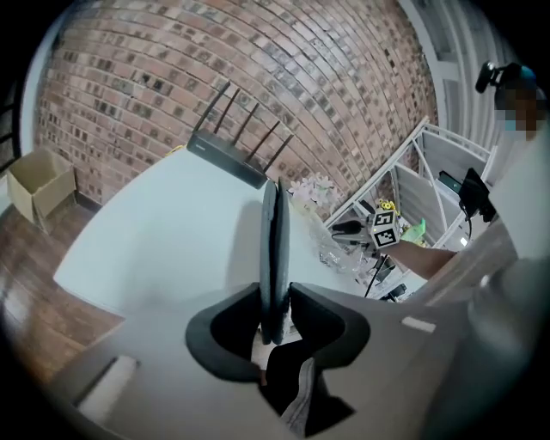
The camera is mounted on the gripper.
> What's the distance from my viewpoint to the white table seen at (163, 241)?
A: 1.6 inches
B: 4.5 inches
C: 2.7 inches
B
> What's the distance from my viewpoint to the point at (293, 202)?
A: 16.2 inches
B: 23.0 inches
B
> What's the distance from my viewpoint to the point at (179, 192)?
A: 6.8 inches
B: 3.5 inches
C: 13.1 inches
A
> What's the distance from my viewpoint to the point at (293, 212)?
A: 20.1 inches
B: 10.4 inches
A
